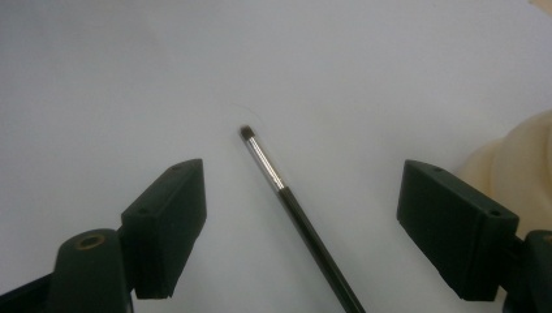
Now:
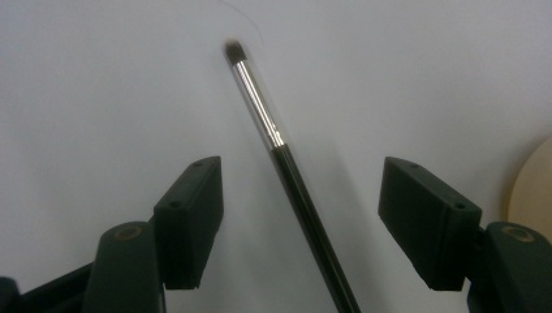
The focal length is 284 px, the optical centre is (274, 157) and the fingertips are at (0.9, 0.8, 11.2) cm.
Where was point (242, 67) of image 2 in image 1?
[253, 141]
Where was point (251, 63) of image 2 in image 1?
[258, 138]
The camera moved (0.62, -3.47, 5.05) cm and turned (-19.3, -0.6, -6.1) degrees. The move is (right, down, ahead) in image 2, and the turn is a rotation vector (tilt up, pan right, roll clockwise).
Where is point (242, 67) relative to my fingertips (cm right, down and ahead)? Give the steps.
Match in image 1: (253, 141)
Lens distortion: small
With the camera's turn undone = (253, 141) rotated by (19.3, 0.6, 6.1) degrees = (262, 37)
Parallax in y = 37 - 67 = -30 px
Pixels from centre = 37 - 157 = -120 px
Depth = (focal length * move down - pixels from centre * move ahead) / parallax = (284 * (-3.47) - (-120) * 5.05) / (-30) = (-985.48 - (-606)) / (-30) = -379.48 / (-30) = 12.6 cm
Right of the camera = (x - centre x) * depth / focal length = (242 - 274) * 12.6 / 284 = -1.4 cm
Down from the camera = (y - centre y) * depth / focal length = (67 - 157) * 12.6 / 284 = -4.0 cm
Offset = (right, down, depth) - fingertips = (-1.4, -4.0, 12.6) - (0.9, 0.8, 11.2) = (-2.3, -4.8, 1.4) cm
Between the fingers? no
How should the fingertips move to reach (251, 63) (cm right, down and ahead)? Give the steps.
Match in image 1: (258, 138)
Lens distortion: small
With the camera's turn undone = (258, 138) rotated by (19.3, 0.6, 6.1) degrees = (267, 34)
Parallax in y = 34 - 63 = -29 px
Pixels from centre = 34 - 157 = -123 px
Depth = (focal length * move down - pixels from centre * move ahead) / parallax = (284 * (-3.47) - (-123) * 5.05) / (-29) = (-985.48 - (-621.15)) / (-29) = -364.33 / (-29) = 12.6 cm
Right of the camera = (x - centre x) * depth / focal length = (251 - 274) * 12.6 / 284 = -1.0 cm
Down from the camera = (y - centre y) * depth / focal length = (63 - 157) * 12.6 / 284 = -4.2 cm
Offset = (right, down, depth) - fingertips = (-1.0, -4.2, 12.6) - (0.9, 0.8, 11.2) = (-1.9, -5.0, 1.4) cm
Between the fingers? no
